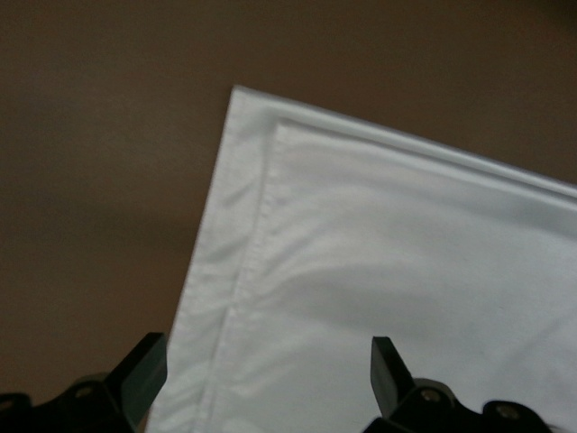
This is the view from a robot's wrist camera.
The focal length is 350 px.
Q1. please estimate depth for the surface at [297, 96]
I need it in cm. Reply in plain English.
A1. From where the picture was taken, the surface at [297, 96] is about 29.8 cm away.

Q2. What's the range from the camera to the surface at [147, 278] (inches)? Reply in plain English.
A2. The range from the camera to the surface at [147, 278] is 12.3 in.

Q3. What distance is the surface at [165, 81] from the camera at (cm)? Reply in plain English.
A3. The distance between the lens and the surface at [165, 81] is 29.3 cm.

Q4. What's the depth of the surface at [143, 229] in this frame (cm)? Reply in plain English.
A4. Seen from the camera, the surface at [143, 229] lies at a depth of 30.7 cm.

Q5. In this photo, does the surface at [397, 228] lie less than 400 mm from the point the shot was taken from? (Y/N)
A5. Y

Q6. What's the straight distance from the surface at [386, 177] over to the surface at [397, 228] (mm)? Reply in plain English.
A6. The distance from the surface at [386, 177] to the surface at [397, 228] is 47 mm.

